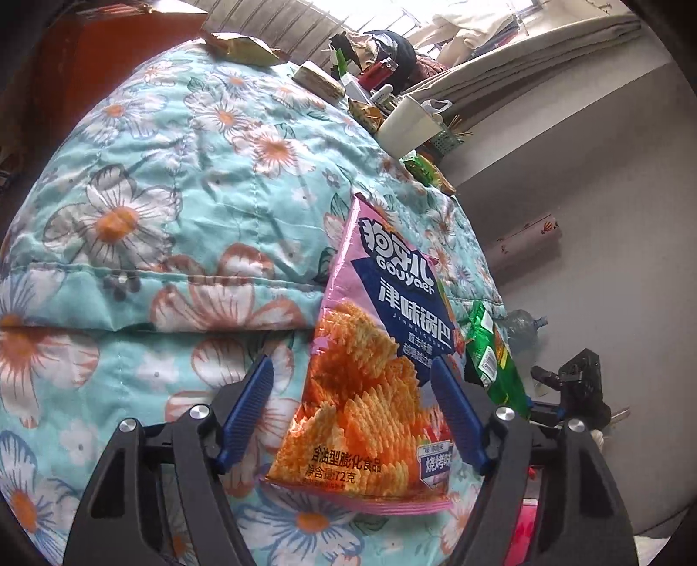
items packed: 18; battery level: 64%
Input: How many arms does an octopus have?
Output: An octopus has eight arms.
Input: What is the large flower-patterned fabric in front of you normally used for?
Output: It is normally used as bedding to cover a bed and keep a person warm.
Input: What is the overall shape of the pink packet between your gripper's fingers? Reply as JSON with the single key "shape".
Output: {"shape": "rectangular"}
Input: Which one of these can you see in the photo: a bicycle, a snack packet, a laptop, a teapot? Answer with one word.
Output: Packet
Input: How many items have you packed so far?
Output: I have packed 18 items so far.
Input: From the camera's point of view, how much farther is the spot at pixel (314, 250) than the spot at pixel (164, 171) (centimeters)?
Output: 5.0
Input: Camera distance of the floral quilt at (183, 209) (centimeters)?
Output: 11.1
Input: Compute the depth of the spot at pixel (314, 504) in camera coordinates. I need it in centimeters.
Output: 10.0
